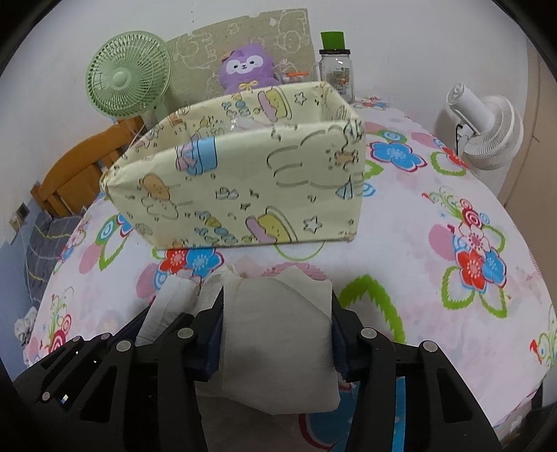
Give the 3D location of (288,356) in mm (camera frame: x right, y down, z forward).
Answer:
(5, 48, 77)

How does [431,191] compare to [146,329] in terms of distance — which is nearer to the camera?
[146,329]

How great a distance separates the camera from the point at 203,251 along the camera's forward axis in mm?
187

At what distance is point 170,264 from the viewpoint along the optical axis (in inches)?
7.23

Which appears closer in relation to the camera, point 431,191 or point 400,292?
point 400,292

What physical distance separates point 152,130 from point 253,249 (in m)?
0.169

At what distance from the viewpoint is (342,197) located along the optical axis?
5.16 inches

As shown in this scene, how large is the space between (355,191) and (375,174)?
11.8cm

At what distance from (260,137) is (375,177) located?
6.41 inches

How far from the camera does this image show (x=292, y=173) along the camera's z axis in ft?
0.387

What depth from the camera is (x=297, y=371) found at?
0.075 metres

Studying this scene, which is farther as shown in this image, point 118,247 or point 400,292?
point 118,247

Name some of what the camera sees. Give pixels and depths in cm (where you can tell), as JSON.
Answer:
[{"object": "floral cloth", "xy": [452, 243], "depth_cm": 14.1}, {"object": "beige printed board", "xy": [244, 38]}, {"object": "white fan", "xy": [487, 129]}]

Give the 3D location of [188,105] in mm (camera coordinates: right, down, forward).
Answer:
(-265, -400, 515)

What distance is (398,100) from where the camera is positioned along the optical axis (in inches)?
19.38

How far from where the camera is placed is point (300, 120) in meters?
0.219

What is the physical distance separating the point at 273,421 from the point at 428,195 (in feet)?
0.790

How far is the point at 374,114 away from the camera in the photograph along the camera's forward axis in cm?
34.8
